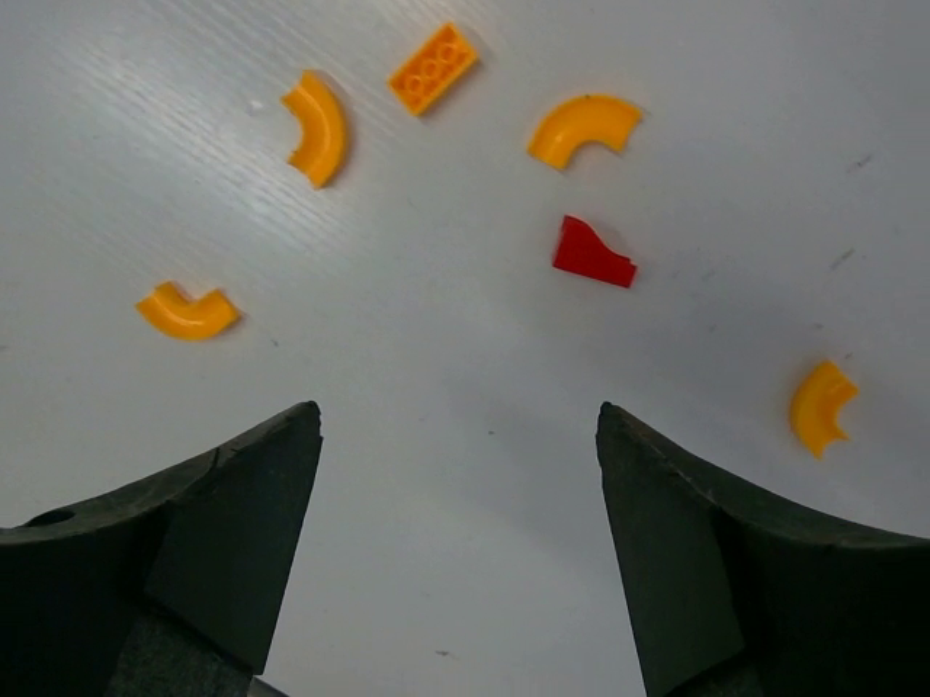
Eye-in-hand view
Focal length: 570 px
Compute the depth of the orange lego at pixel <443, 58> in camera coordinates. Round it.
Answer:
~8 inches
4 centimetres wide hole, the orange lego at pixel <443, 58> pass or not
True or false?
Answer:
true
